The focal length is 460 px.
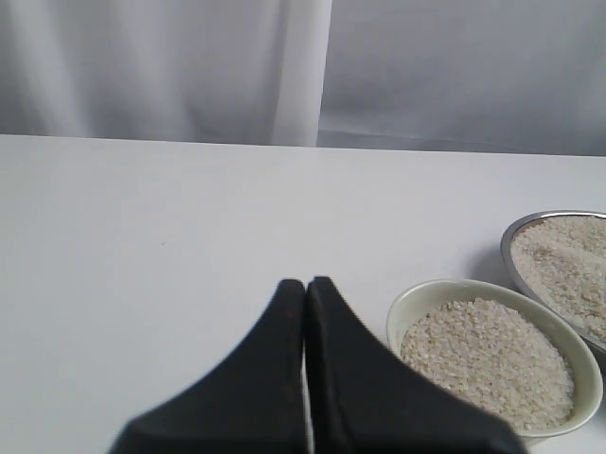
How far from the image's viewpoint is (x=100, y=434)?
0.292 m

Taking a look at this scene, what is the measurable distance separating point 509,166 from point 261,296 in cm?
42.3

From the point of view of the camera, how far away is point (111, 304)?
0.382 meters

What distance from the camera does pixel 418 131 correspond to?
757 mm

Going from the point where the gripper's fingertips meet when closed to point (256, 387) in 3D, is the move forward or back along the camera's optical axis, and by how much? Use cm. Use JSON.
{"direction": "back", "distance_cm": 5.2}

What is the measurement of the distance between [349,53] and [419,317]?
434 millimetres

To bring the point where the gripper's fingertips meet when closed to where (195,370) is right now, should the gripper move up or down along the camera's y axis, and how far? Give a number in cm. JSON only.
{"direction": "down", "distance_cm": 8.5}

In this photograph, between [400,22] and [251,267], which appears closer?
[251,267]

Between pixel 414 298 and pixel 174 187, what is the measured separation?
1.021 ft

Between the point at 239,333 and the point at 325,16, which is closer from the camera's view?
the point at 239,333

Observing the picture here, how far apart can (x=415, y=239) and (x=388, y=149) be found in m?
0.267

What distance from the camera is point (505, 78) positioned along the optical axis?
714 millimetres

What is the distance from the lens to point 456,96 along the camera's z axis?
28.58 inches

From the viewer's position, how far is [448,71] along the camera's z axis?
701mm

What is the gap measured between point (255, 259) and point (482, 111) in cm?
49.6

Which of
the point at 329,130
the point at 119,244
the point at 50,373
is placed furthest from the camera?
the point at 329,130

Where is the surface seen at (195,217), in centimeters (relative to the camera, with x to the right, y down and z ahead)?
(-11.1, 1.2, 49.0)

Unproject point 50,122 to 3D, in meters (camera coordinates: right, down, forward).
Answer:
(-0.353, -0.118, 0.664)

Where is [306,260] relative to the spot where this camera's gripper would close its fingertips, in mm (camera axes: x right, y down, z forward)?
(3, 20, 322)

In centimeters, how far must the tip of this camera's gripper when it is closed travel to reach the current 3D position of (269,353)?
4.1

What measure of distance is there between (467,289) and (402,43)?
425 mm

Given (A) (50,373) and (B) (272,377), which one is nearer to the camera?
(B) (272,377)

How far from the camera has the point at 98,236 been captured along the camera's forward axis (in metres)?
0.455

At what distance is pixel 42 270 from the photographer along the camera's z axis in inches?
16.11

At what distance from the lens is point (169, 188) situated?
1.755ft

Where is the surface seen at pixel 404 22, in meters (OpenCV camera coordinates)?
(0.143, -0.255, 0.649)

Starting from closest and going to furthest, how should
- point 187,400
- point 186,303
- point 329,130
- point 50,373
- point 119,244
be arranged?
1. point 187,400
2. point 50,373
3. point 186,303
4. point 119,244
5. point 329,130
